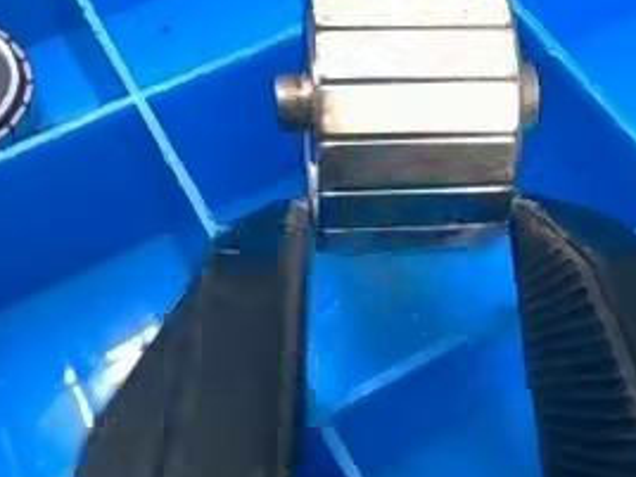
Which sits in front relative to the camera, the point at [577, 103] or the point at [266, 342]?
The point at [266, 342]
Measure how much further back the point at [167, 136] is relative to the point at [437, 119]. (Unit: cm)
Around 2.8 centimetres
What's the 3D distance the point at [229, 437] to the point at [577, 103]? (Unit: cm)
Around 7.7 centimetres
